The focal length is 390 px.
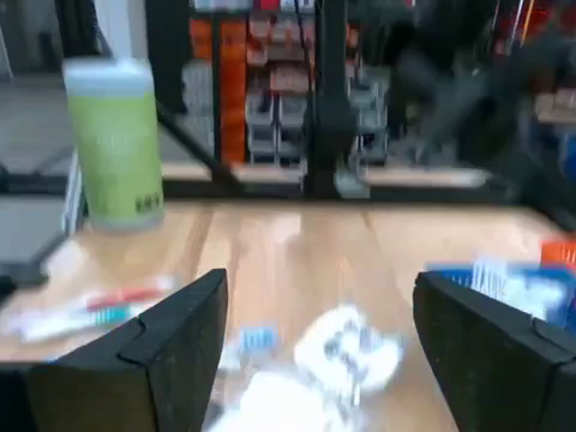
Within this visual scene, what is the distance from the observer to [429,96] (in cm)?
35.0

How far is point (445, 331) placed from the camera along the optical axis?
0.286 feet

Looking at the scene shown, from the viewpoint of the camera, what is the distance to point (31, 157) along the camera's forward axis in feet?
10.60

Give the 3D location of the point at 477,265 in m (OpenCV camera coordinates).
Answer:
(0.167, 0.044, 0.345)

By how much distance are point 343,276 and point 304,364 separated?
6.31 inches

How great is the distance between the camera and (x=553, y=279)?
1.265 feet

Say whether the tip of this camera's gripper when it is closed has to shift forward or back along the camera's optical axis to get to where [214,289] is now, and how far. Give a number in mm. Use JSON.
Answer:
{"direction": "back", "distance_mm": 19}

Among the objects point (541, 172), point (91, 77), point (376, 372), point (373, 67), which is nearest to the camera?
point (541, 172)

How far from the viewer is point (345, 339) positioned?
322 millimetres

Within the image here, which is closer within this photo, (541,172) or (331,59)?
(541,172)

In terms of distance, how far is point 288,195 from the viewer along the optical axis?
0.65 m

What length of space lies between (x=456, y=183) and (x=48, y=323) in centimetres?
68.2

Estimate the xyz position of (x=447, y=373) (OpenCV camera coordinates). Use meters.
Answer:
(0.036, 0.035, 0.087)

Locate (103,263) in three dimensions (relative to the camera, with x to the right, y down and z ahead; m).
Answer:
(-0.221, 0.057, 0.461)

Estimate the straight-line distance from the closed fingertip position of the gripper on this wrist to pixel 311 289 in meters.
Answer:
0.33

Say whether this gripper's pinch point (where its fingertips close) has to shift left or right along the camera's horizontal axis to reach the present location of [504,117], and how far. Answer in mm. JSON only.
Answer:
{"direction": "right", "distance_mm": 138}

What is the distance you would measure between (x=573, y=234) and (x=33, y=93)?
20.049ft

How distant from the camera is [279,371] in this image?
0.33m

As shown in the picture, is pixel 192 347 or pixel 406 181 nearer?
pixel 192 347

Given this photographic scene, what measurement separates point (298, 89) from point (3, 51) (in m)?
4.58

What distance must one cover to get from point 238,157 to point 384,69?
2.33 meters

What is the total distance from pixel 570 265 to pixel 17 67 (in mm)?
6168

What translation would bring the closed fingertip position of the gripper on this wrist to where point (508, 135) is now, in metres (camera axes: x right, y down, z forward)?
(0.142, -0.074, 0.158)

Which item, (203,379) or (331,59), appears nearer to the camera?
(203,379)

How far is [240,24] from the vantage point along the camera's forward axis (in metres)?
2.24

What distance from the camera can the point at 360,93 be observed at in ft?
6.96

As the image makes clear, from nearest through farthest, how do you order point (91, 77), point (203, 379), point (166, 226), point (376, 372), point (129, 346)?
1. point (129, 346)
2. point (203, 379)
3. point (376, 372)
4. point (91, 77)
5. point (166, 226)
